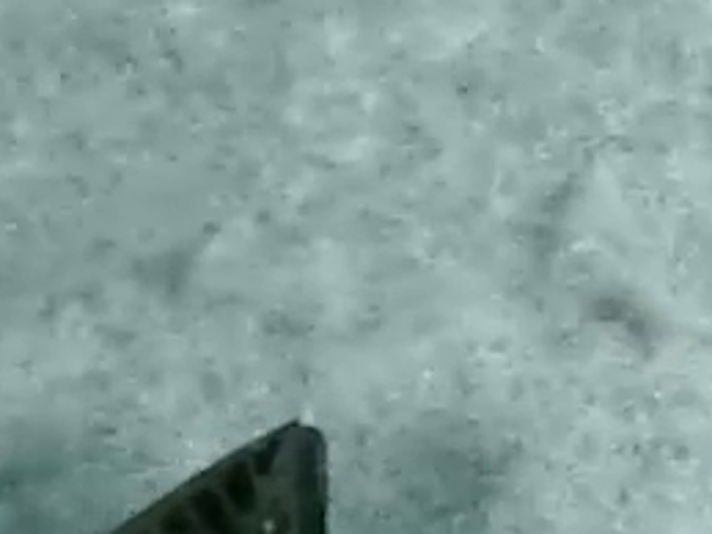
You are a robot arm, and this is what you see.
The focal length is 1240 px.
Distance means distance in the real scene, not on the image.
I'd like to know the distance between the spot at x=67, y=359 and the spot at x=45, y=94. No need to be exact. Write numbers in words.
Three centimetres.
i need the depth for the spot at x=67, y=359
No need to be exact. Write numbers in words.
Fifteen centimetres.
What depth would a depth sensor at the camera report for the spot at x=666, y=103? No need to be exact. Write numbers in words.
Sixteen centimetres.
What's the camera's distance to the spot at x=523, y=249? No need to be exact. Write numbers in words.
Sixteen centimetres.
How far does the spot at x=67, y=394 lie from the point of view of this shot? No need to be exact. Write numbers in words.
Fifteen centimetres.
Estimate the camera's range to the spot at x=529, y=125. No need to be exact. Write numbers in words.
Sixteen centimetres.
